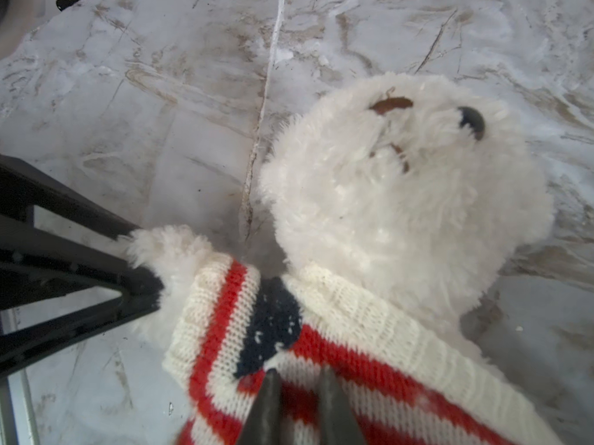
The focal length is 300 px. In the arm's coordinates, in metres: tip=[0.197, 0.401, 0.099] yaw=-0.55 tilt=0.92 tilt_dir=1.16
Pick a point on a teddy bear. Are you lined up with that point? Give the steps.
Teddy bear: at (404, 195)
Spot straight below the gripper: (296, 383)
Offset right in the image ~ 0.039 m
Offset up in the image ~ 0.052 m
Image right, in the arm's axes = (cos(yaw), sin(yaw)) = (cos(-0.55), sin(-0.55)) = (0.853, -0.523)
Image up, in the arm's axes = (-sin(yaw), cos(yaw)) = (0.523, 0.853)
Move = offset right * image right + offset up * image up = 0.039 * (0.853, -0.523) + 0.052 * (0.523, 0.853) = (0.060, 0.024) m
Goal = tip + move = (0.197, 0.401) + (0.060, 0.024) = (0.257, 0.425) m
Distance to move = sqrt(0.060**2 + 0.024**2) = 0.065 m
Lined up (within 0.02 m)? 0.065 >= 0.02, so no
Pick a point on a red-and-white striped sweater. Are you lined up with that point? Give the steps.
Red-and-white striped sweater: at (448, 423)
Spot straight below the gripper: (296, 383)
Offset right in the image ~ 0.042 m
Offset up in the image ~ -0.009 m
Image right, in the arm's axes = (cos(yaw), sin(yaw)) = (cos(-0.55), sin(-0.55)) = (0.853, -0.523)
Image up, in the arm's axes = (-sin(yaw), cos(yaw)) = (0.523, 0.853)
Move = offset right * image right + offset up * image up = 0.042 * (0.853, -0.523) + (-0.009) * (0.523, 0.853) = (0.031, -0.030) m
Goal = tip + move = (0.197, 0.401) + (0.031, -0.030) = (0.228, 0.371) m
Distance to move = sqrt(0.031**2 + (-0.030)**2) = 0.043 m
Lined up (within 0.02 m)? 0.043 >= 0.02, so no
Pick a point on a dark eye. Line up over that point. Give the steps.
Dark eye: at (471, 117)
Spot straight below the gripper: (296, 383)
Offset right in the image ~ 0.065 m
Offset up in the image ~ 0.079 m
Image right, in the arm's axes = (cos(yaw), sin(yaw)) = (cos(-0.55), sin(-0.55)) = (0.853, -0.523)
Image up, in the arm's axes = (-sin(yaw), cos(yaw)) = (0.523, 0.853)
Move = offset right * image right + offset up * image up = 0.065 * (0.853, -0.523) + 0.079 * (0.523, 0.853) = (0.097, 0.033) m
Goal = tip + move = (0.197, 0.401) + (0.097, 0.033) = (0.294, 0.434) m
Distance to move = sqrt(0.097**2 + 0.033**2) = 0.102 m
Lined up to begin with (within 0.02 m)? 0.102 >= 0.02, so no
